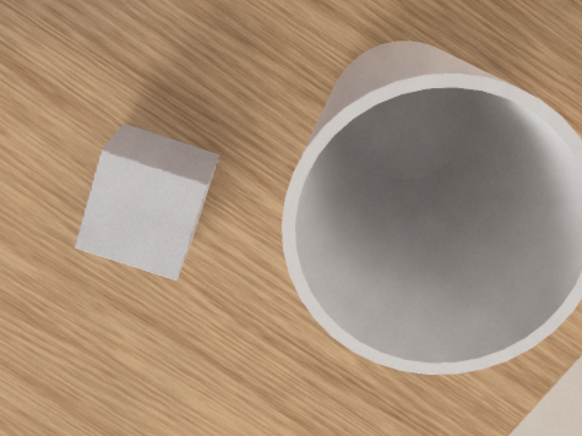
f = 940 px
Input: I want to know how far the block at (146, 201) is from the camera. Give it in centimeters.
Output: 29.1
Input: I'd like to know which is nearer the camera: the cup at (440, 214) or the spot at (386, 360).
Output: spot at (386, 360)
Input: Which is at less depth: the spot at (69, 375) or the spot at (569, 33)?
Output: spot at (569, 33)
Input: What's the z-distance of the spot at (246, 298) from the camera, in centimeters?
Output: 33.9
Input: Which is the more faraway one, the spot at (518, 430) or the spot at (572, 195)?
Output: spot at (518, 430)
